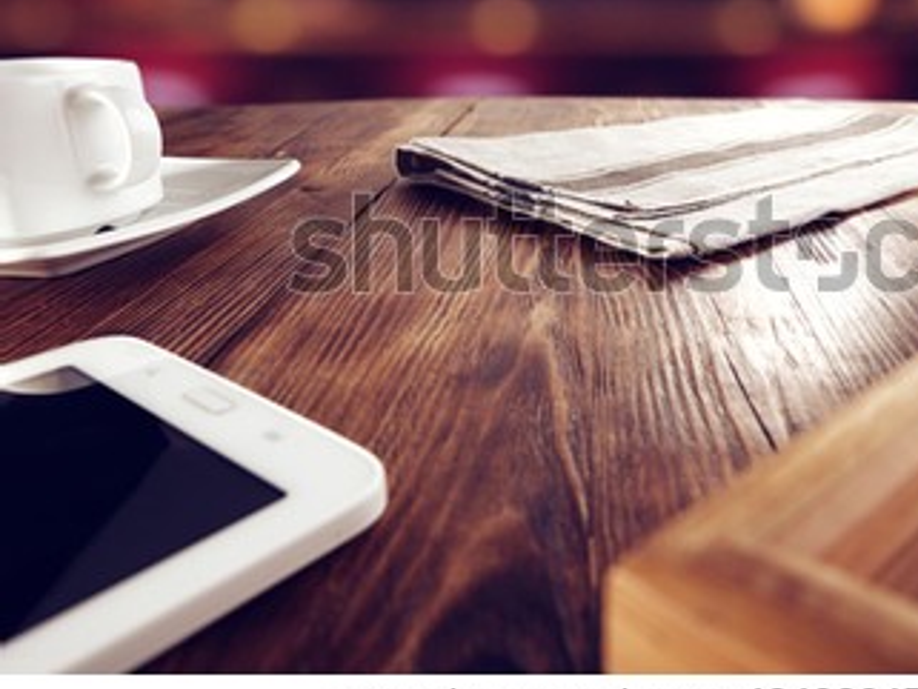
Looking at the cup handle near column 112, row 135 and the spot at pixel column 470, row 170, the one further back is the spot at pixel column 470, row 170.
Looking through the camera, the spot at pixel column 707, row 550 is about 13.5 in away.
The spot at pixel column 187, row 510 has a depth from the camera of 15.7 in.
Looking through the camera, the spot at pixel column 696, row 258 is about 23.0 in away.
The real-world distance between the spot at pixel column 187, row 510 and the cup handle near column 112, row 135 is approximately 8.7 in.
